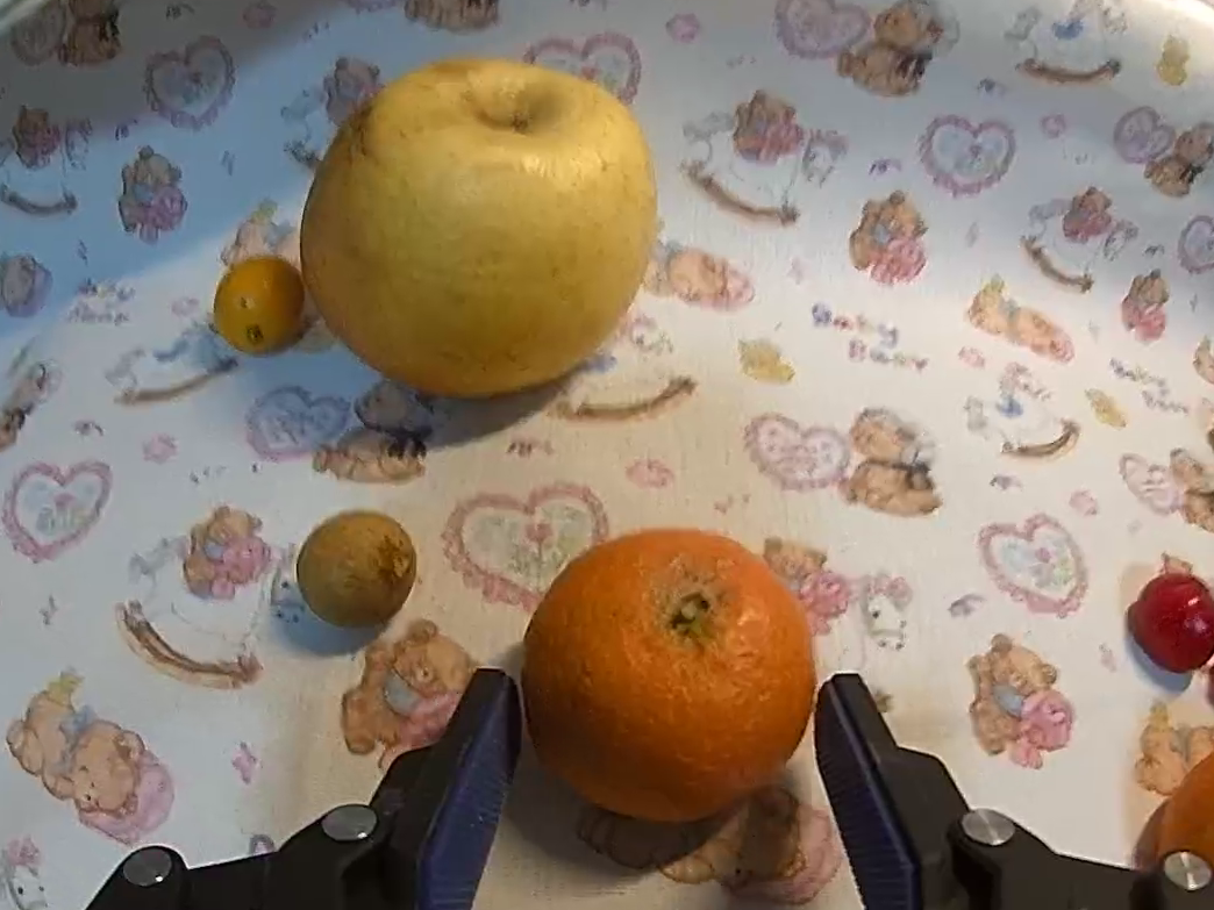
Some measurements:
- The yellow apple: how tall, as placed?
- around 7.3 cm
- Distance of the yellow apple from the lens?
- around 13.3 cm
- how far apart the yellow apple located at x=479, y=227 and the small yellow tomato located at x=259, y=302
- around 7.9 cm
